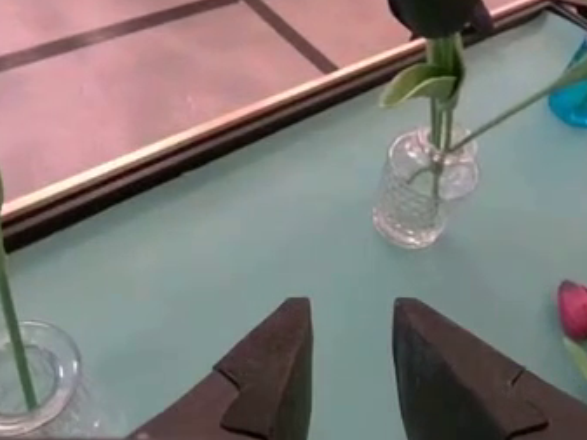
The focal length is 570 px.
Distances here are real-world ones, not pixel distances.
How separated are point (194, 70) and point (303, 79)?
0.382 m

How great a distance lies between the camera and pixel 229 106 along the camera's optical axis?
1852 mm

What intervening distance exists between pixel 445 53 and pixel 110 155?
1.509 meters

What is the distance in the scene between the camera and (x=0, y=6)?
2019mm

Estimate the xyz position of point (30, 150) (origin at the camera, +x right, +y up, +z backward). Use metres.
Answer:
(-0.747, 0.198, -1.620)

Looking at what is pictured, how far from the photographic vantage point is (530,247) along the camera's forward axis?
0.491 metres

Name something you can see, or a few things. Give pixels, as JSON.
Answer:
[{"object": "clear vase", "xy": [13, 385]}]

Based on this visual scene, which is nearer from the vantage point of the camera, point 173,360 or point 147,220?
point 173,360

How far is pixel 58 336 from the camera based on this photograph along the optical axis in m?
0.247

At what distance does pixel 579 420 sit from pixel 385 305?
377 millimetres

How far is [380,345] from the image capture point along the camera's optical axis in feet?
1.349

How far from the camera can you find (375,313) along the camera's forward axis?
428 millimetres

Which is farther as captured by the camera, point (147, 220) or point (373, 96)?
point (373, 96)

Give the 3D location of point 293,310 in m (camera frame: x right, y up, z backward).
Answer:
(0.000, -0.016, -0.097)

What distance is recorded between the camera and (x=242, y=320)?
408 mm

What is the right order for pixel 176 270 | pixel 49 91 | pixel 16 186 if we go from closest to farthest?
pixel 176 270, pixel 16 186, pixel 49 91

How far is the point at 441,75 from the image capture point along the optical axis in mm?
273
